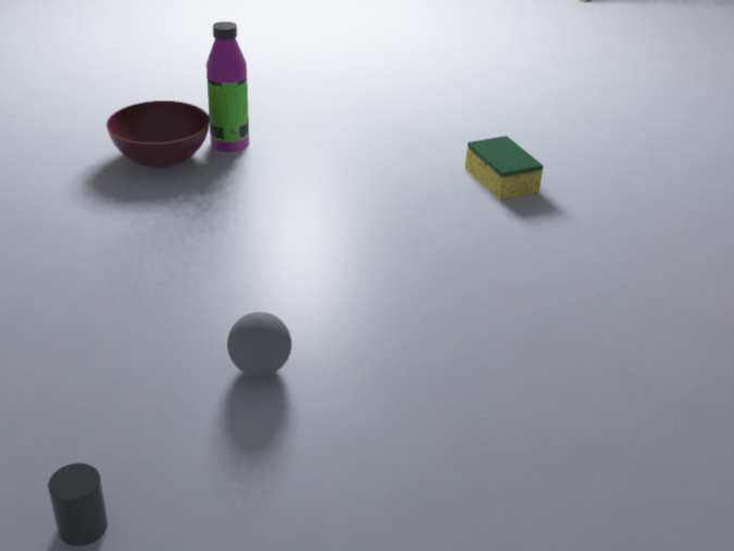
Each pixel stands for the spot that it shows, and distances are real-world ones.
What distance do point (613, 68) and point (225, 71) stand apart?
65.2 cm

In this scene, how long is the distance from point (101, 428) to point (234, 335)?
0.135 m

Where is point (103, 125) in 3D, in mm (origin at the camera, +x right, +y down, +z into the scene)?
(-353, -201, 1238)

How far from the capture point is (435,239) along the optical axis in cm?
103.0

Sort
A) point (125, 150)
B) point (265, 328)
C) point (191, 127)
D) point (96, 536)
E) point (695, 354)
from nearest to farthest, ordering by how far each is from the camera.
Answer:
point (96, 536) → point (265, 328) → point (695, 354) → point (125, 150) → point (191, 127)

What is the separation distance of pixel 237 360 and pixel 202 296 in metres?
0.142

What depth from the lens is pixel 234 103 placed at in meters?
1.150

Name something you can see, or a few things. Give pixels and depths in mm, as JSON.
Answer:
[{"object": "sponge", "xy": [504, 167], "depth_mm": 1097}, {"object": "bowl", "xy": [157, 129], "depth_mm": 1194}, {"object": "cylinder", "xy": [78, 504], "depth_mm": 642}, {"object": "bottle", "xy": [227, 90], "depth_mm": 1138}]

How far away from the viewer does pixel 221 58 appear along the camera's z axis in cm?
112.1

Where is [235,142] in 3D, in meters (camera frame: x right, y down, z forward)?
(-0.167, -0.168, 1.180)

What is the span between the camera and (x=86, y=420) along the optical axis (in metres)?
0.772

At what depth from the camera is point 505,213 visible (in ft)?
3.553

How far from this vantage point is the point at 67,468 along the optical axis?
0.662 meters

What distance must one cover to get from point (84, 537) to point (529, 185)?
0.666 metres

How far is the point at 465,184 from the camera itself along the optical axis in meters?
1.138

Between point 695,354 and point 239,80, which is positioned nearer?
point 695,354

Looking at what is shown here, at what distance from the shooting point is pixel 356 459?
0.750 m

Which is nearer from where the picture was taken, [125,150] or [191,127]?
[125,150]
